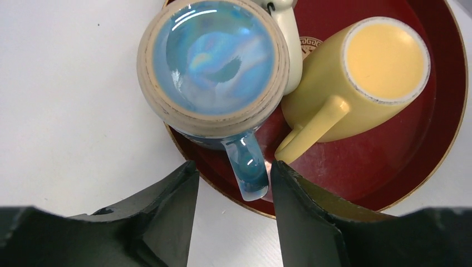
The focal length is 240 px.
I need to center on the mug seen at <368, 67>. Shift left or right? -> right
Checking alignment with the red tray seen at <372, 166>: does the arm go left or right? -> right
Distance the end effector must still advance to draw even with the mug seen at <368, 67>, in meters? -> ~0.04 meters
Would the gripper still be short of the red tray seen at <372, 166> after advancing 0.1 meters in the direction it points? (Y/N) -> N
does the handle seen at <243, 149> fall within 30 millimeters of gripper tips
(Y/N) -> Y
